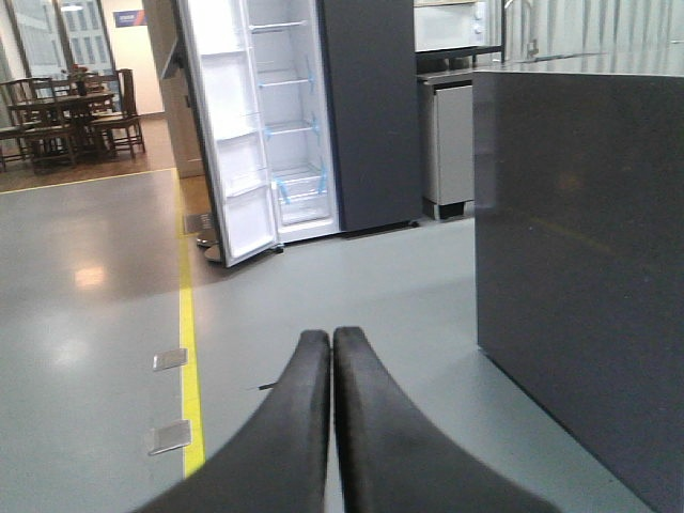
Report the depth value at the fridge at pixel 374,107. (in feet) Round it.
Approximately 9 ft.
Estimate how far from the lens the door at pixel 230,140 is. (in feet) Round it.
The depth is 8 ft.
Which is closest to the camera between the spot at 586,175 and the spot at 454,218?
the spot at 586,175
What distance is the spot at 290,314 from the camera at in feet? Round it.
Looks like 7 ft.
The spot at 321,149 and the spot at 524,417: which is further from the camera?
Probably the spot at 321,149.
